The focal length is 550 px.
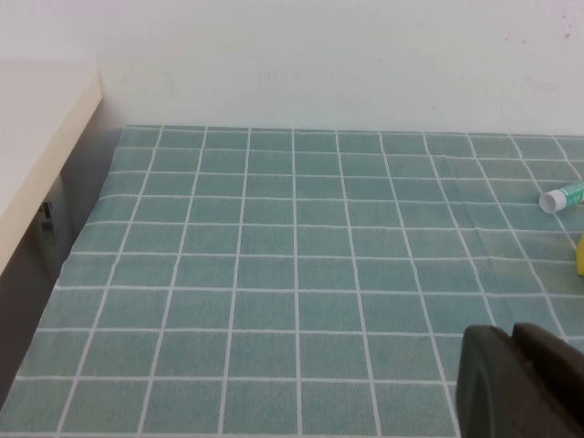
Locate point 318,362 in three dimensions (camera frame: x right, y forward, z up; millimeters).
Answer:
(17, 367, -92)

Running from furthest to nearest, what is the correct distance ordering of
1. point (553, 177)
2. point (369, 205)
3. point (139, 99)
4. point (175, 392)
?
point (139, 99)
point (553, 177)
point (369, 205)
point (175, 392)

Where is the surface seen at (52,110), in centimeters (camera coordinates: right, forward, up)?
(-21.5, 50.0, 10.2)

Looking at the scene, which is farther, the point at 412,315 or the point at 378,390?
the point at 412,315

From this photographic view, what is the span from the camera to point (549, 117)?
610 millimetres

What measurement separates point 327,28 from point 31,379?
0.401 m

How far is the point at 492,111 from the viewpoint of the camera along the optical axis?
0.604 metres

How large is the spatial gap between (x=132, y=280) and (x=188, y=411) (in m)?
0.125

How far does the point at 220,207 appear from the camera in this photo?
1.627 ft

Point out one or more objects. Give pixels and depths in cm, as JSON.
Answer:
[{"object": "white ledge", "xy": [36, 138], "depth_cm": 46.4}]

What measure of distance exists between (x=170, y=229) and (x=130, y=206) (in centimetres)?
5.0

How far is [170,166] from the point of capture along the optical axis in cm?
54.4

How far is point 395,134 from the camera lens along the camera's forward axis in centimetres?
61.0

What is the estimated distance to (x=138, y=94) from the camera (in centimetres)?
58.6

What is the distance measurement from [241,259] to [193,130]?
214mm

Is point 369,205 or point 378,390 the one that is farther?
point 369,205

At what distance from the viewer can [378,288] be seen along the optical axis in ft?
1.386

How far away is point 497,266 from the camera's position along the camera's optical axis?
0.447 m
